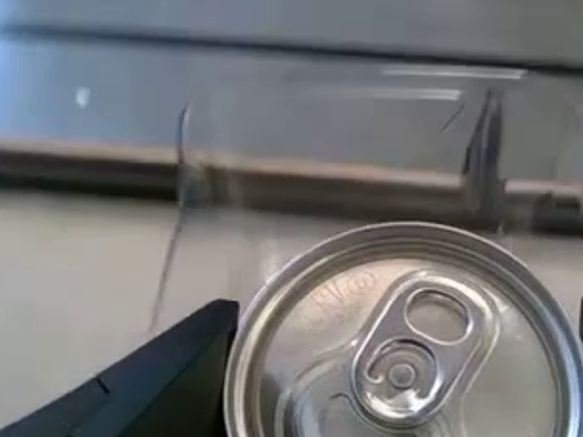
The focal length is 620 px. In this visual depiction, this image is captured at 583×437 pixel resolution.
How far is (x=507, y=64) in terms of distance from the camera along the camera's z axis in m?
1.923

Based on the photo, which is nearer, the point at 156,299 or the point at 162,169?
the point at 156,299

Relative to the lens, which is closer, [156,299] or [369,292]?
[369,292]

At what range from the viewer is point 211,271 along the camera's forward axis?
13.70 inches

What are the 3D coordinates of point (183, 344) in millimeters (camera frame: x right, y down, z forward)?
(-15, 17, 87)

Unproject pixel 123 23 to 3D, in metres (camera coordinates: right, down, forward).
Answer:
(-0.544, -0.639, 2.096)

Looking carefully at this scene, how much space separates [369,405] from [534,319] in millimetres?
29

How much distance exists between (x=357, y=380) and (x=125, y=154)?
0.331 metres

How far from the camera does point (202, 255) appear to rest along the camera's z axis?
355 mm

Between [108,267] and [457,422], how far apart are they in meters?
0.294

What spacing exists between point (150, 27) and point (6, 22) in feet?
1.534

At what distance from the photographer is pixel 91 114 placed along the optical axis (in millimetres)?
1793

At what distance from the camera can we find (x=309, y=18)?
211.8 centimetres

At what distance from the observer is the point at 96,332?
12.88 inches

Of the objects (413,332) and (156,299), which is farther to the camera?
(156,299)

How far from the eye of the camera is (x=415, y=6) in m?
2.150

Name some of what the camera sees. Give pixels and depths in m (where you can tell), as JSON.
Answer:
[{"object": "red soda can", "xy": [405, 393], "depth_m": 0.089}, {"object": "clear bin", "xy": [363, 140]}]

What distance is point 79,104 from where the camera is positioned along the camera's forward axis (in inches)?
71.90
